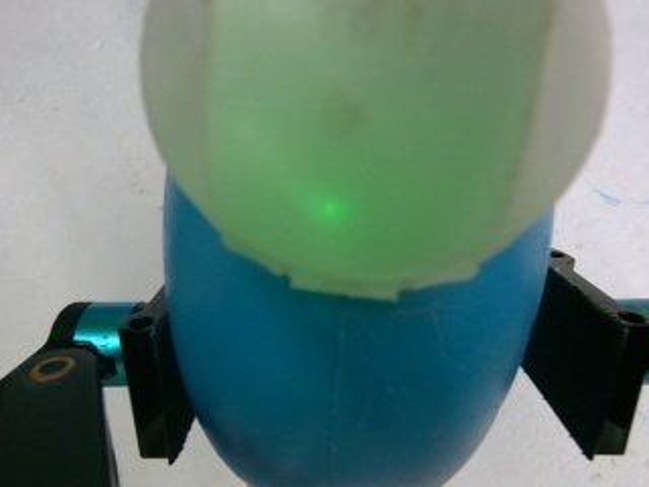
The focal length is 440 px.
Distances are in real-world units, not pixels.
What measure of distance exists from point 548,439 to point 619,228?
10.5cm

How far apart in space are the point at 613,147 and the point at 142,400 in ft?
0.783

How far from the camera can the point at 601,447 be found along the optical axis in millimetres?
78

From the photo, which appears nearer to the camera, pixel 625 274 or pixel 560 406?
pixel 560 406

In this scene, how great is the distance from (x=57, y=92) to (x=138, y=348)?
222 millimetres

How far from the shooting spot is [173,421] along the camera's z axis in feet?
0.260

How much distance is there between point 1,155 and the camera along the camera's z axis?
0.230 m

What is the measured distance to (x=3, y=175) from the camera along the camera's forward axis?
229 mm

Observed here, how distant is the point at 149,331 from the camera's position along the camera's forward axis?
0.072 metres

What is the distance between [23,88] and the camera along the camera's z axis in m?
0.235

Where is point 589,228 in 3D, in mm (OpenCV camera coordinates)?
(128, -7, 214)

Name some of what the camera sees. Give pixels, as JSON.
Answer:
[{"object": "bottle", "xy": [343, 388]}]

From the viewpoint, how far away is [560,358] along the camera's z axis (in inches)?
3.41

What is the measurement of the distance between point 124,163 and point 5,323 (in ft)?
0.332

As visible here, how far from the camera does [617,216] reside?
0.705 feet

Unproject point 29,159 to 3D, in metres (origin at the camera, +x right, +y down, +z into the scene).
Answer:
(-0.157, -0.045, 0.229)

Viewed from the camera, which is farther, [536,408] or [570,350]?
[536,408]

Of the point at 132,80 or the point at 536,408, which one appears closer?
the point at 536,408
